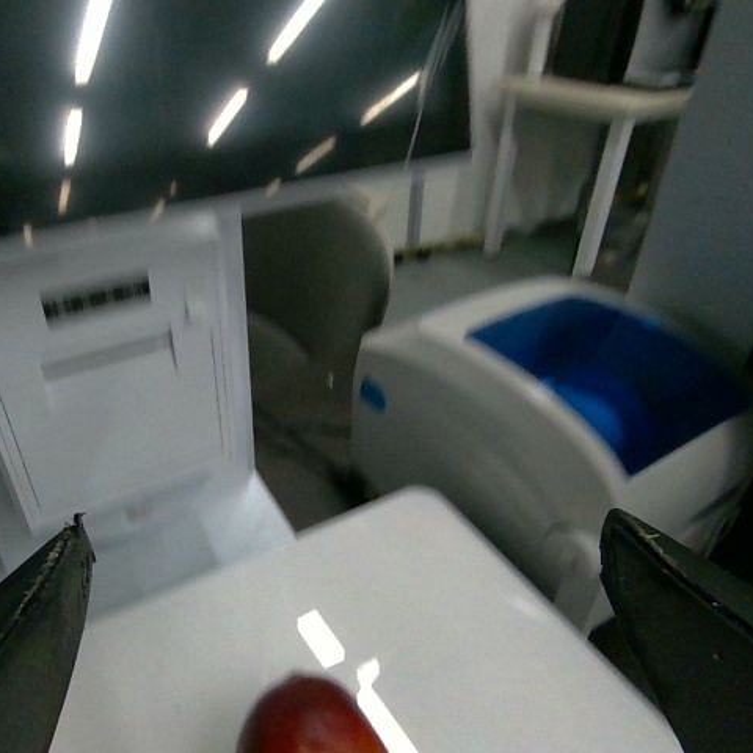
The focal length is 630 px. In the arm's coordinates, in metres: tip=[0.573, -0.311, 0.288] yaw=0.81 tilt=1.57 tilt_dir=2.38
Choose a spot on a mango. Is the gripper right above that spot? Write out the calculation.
Mango: pixel (311, 720)
Spot straight below the gripper: below the image
Gap right in the image: about 0.000 m
Gap up in the image: about 0.066 m
Image right, in the arm's axes = (cos(yaw), sin(yaw)) = (cos(0.81), sin(0.81)) = (0.689, 0.724)
Image up, in the arm's axes = (-sin(yaw), cos(yaw)) = (-0.724, 0.689)
Move = gap right * image right + gap up * image up = 0.000 * (0.689, 0.724) + 0.066 * (-0.724, 0.689) = (-0.048, 0.045) m
New position = tip + move = (0.573, -0.311) + (-0.048, 0.045) = (0.525, -0.266) m
Length of the move = sqrt((-0.048)^2 + 0.045^2) = 0.066 m
Lined up (within 0.02 m)? 0.066 >= 0.02, so no
